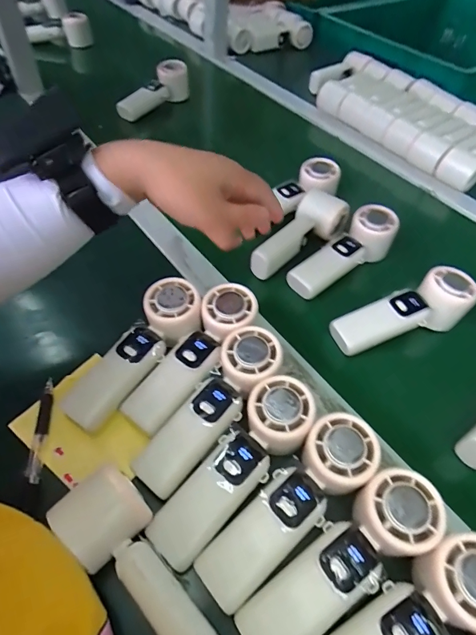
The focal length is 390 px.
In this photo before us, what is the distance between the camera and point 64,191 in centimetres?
29.1

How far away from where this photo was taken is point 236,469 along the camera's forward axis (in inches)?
11.98

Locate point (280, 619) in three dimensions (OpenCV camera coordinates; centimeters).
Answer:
(2.9, 20.2, 25.9)

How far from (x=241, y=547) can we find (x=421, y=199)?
24.17 inches

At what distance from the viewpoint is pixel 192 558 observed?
281mm

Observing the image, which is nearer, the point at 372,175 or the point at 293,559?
the point at 293,559

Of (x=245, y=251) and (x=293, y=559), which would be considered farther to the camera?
(x=245, y=251)

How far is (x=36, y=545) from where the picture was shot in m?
0.226

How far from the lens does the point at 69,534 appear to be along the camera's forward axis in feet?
0.871

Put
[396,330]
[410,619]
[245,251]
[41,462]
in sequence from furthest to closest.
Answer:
[245,251]
[396,330]
[41,462]
[410,619]

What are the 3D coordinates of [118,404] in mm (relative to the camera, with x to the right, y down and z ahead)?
(-109, 79, 352)

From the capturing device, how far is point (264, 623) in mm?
258

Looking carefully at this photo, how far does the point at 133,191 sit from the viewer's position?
30.9cm

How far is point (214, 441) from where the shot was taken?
32.8 cm

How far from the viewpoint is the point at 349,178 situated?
746 mm

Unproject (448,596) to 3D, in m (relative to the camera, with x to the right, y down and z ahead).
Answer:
(0.136, 0.181, 0.250)

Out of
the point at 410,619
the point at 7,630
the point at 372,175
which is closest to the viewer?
the point at 7,630

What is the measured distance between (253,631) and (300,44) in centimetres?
110.6

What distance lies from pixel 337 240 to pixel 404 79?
506 millimetres

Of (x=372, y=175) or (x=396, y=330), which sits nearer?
(x=396, y=330)

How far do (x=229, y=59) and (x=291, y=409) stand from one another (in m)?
0.879

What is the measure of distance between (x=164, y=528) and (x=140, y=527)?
1.9cm

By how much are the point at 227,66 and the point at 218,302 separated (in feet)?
2.548
